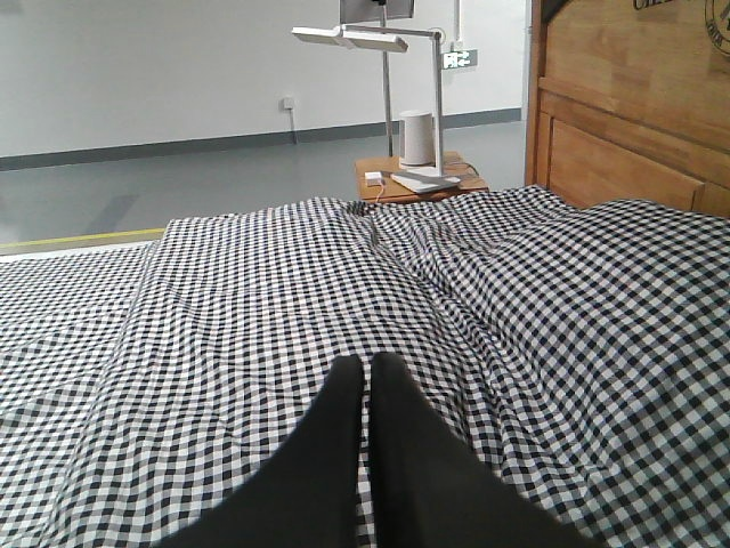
Check which of point 169,462 and point 653,178 is farther from the camera. point 653,178
depth from camera for point 558,117
Measure in centimetres. 143.5 cm
Can you see whether point 219,295 or point 119,516 is farther from the camera? point 219,295
the camera and point 66,209 less than 200 cm apart? no
